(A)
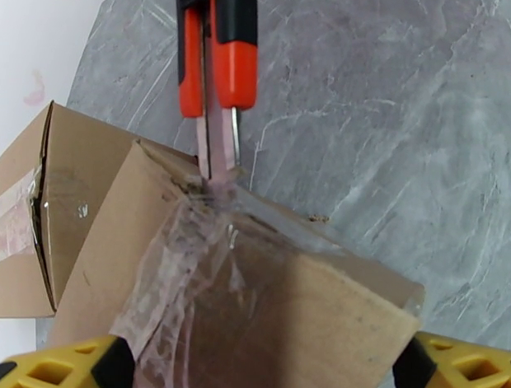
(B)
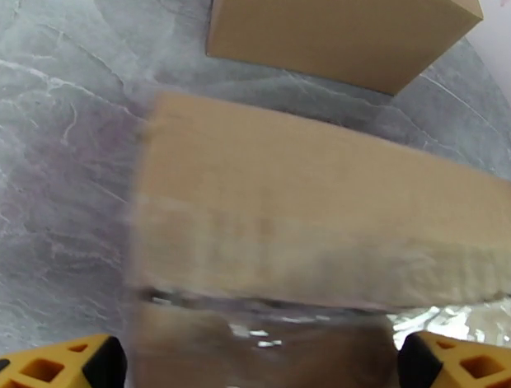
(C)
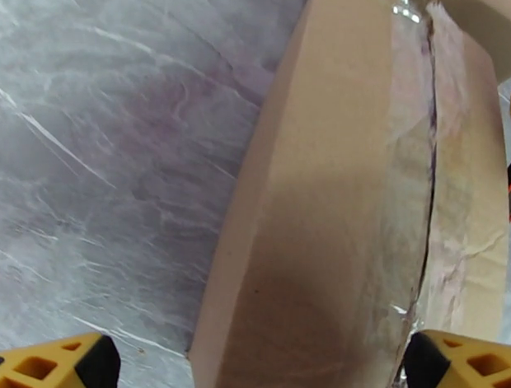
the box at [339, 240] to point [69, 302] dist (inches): 9
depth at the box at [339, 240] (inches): 5
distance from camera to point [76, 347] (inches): 3
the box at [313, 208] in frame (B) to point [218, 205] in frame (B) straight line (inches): 1
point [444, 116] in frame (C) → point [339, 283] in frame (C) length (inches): 4
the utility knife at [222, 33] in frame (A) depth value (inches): 4
